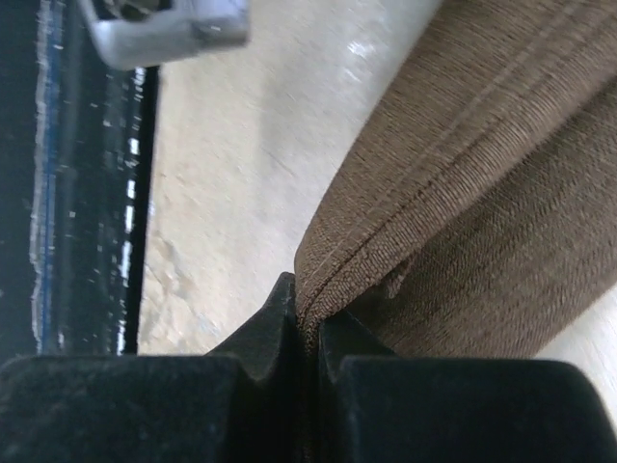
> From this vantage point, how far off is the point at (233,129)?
about 17.8 cm
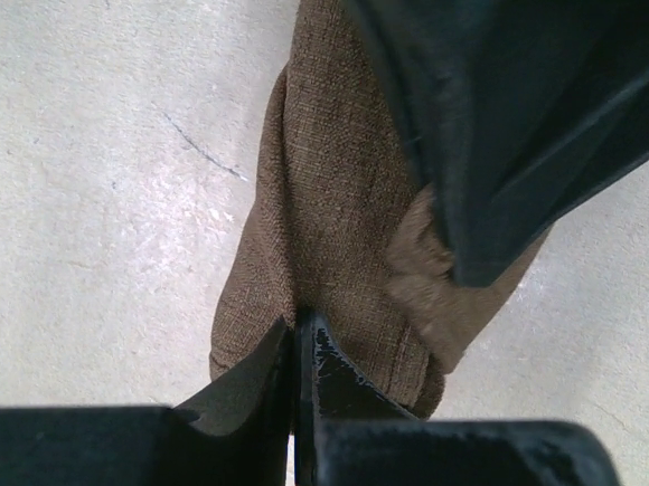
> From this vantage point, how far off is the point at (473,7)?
about 6.1 cm
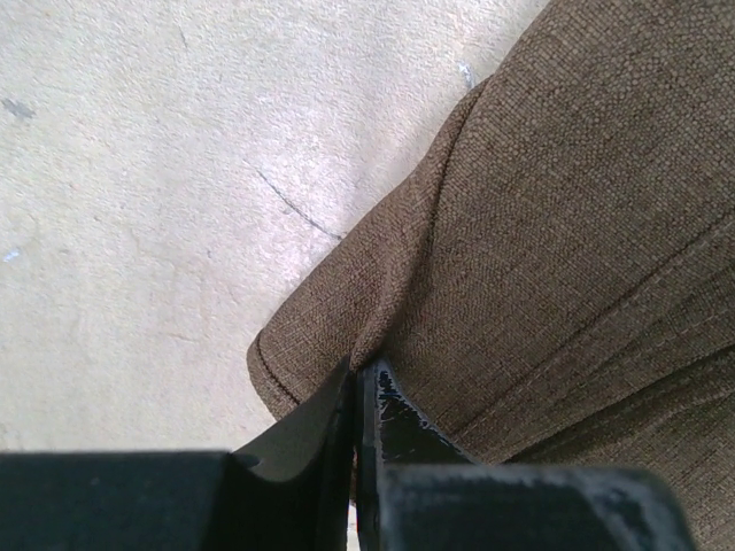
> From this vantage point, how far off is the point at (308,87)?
about 13.3 cm
